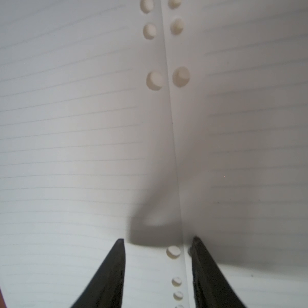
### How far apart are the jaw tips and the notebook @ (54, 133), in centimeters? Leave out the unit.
8.6

